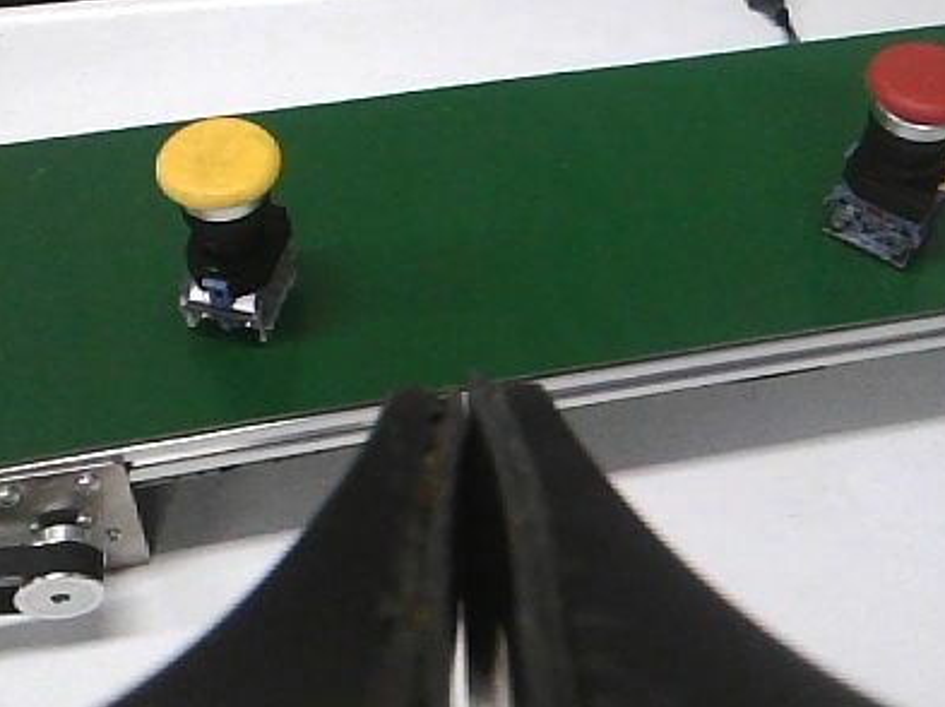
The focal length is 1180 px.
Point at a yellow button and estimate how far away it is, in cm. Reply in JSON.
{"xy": [220, 162], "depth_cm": 35.8}
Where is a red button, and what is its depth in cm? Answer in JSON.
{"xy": [924, 82], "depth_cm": 39.4}
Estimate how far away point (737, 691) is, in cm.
6.6
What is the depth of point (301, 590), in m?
0.078
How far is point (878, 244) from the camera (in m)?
0.428
